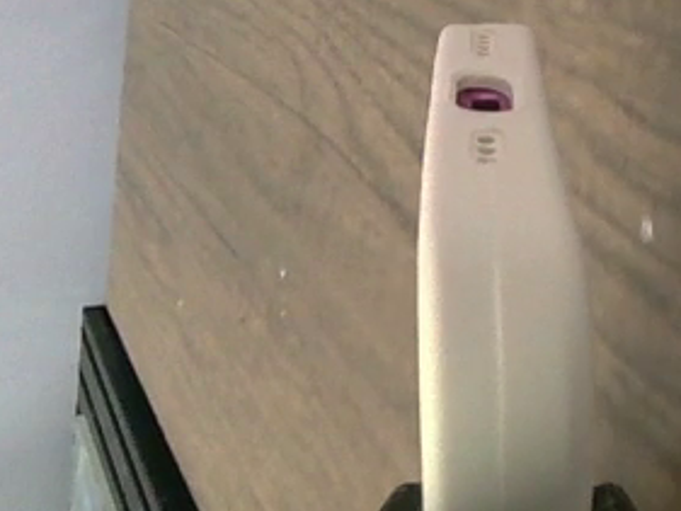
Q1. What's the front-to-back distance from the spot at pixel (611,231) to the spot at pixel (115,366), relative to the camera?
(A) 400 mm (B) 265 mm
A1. (A) 400 mm

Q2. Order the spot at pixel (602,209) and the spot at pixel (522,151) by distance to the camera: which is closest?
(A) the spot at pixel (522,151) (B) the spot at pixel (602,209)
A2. (A) the spot at pixel (522,151)

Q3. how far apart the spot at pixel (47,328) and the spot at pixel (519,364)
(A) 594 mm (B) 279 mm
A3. (A) 594 mm

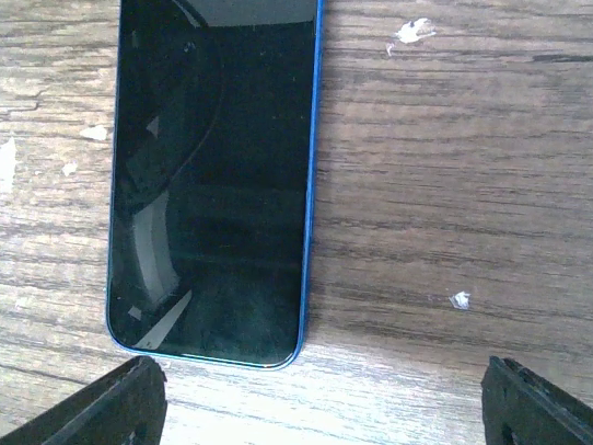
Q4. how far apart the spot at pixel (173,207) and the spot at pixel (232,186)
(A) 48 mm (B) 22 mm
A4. (B) 22 mm

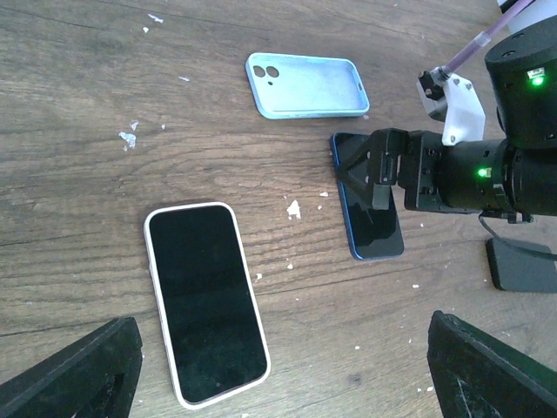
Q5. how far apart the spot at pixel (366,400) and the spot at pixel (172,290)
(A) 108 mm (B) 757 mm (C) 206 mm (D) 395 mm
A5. (C) 206 mm

